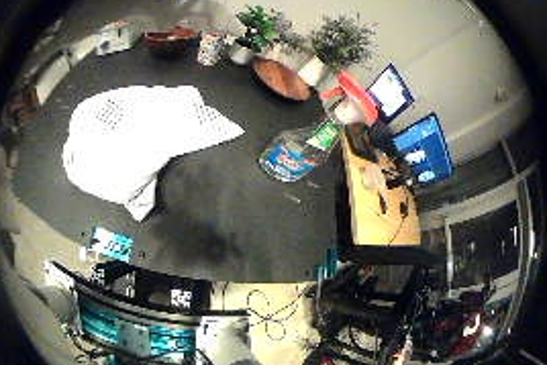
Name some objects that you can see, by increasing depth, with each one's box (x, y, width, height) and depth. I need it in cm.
- clear spray bottle: [259, 71, 119, 110]; 31.0 cm
- brown wooden bowl: [253, 57, 59, 45]; 51.6 cm
- wooden desk: [343, 137, 77, 110]; 58.2 cm

